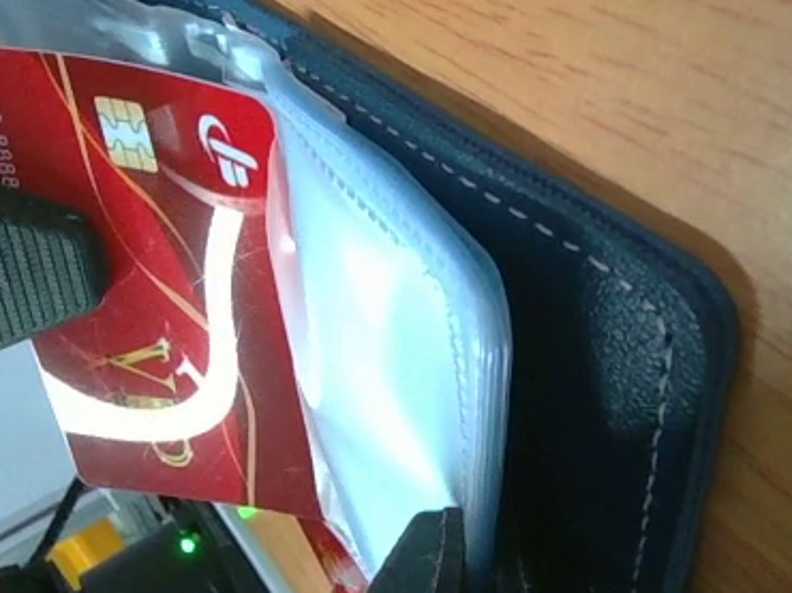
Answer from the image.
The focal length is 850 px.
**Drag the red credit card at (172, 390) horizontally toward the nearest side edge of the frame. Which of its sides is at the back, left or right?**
right

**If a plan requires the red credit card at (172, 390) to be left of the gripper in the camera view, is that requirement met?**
yes

